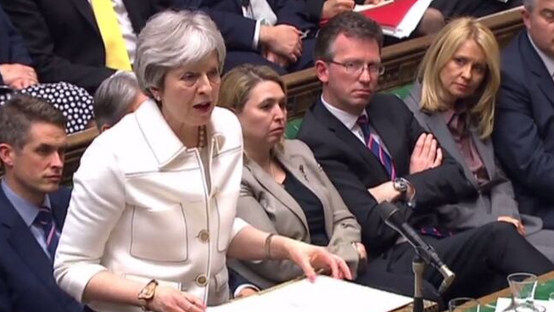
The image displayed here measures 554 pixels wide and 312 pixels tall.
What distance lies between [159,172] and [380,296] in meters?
0.58

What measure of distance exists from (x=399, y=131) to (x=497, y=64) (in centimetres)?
63

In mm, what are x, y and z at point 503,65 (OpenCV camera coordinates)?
(797, -318, 9540)

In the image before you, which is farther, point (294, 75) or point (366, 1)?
point (366, 1)

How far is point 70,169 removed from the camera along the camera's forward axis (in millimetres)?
7998

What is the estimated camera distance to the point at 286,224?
24.5 ft

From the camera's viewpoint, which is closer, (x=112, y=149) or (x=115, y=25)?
(x=112, y=149)

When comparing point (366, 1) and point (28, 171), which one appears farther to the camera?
point (366, 1)

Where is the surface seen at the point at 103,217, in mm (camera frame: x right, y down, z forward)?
(-355, 126, 5570)

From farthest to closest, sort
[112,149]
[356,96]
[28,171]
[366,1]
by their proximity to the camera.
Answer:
[366,1] → [356,96] → [28,171] → [112,149]

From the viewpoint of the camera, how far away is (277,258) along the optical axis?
5.86 meters

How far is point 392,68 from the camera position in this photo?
9934 millimetres

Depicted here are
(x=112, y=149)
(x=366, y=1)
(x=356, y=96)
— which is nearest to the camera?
(x=112, y=149)

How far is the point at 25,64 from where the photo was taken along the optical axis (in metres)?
8.66

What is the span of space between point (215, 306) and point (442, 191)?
9.85ft

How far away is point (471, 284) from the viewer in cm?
831

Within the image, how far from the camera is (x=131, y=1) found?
9271 mm

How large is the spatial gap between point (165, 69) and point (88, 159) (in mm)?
252

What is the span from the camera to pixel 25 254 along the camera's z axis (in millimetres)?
7030

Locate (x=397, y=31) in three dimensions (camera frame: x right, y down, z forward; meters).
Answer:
(0.46, -0.47, 10.28)

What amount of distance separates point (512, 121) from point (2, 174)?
7.64ft

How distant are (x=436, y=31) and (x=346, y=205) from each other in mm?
2587

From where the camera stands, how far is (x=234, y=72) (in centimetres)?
786
